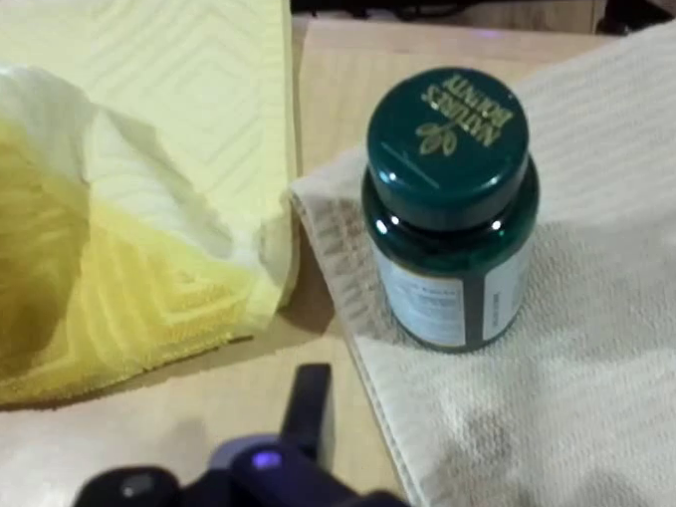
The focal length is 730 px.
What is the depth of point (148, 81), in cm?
32.3
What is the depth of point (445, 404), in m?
0.26
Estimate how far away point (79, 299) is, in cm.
27.6
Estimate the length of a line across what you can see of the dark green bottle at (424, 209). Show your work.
True size ~ 4.7 cm
Opposite edges: (363, 209), (537, 209)
Size in the image = 537 - 363 = 174 px
